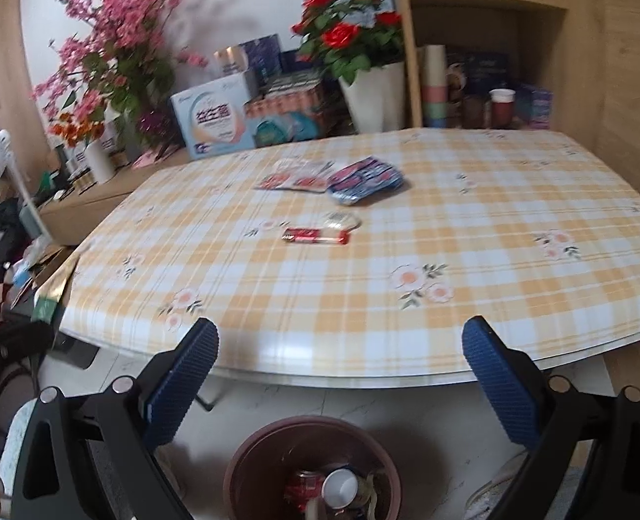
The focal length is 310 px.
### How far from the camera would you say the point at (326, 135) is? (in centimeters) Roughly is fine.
77 cm

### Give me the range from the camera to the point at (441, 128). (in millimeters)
646 mm

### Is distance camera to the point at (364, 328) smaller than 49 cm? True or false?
True

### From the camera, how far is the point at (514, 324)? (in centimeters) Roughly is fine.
24 cm

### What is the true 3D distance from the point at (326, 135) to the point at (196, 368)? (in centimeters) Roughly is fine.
77 cm

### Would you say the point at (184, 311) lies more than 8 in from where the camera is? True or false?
True

